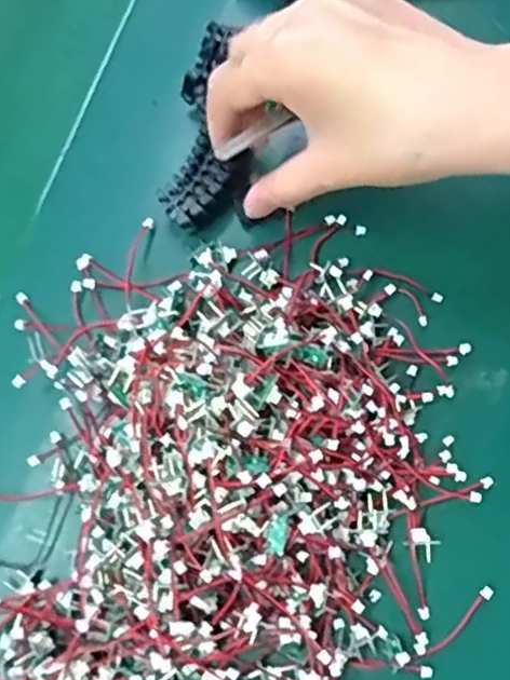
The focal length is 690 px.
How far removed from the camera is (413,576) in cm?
30.3

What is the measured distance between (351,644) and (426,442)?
0.317ft

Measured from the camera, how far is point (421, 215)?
1.132 feet

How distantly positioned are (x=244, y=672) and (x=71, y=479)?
11.5cm

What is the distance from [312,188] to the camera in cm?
30.6

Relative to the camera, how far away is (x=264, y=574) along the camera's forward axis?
11.54 inches

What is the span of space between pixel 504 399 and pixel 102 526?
0.19m

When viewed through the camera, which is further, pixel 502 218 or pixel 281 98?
pixel 502 218

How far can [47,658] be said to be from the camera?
11.96 inches

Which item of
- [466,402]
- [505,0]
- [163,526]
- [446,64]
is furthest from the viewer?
[505,0]

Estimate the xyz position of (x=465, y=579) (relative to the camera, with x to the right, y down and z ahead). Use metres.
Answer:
(0.098, 0.111, 0.306)

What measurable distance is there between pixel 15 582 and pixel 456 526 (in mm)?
201

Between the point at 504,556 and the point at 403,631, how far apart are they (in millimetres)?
59

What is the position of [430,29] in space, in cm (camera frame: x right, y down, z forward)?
(7.0, -12.2, 26.6)

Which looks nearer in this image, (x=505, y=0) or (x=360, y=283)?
(x=360, y=283)

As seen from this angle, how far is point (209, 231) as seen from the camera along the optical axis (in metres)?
0.35

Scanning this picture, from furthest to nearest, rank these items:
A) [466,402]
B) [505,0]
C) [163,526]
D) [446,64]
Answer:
[505,0], [466,402], [163,526], [446,64]

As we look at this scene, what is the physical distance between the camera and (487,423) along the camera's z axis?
1.046 feet

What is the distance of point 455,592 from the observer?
0.30 m

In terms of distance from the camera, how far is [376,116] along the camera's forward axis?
10.36 inches

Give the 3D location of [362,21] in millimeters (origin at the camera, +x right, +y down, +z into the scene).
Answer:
(42, -122, 264)

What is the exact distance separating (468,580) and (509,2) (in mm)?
315
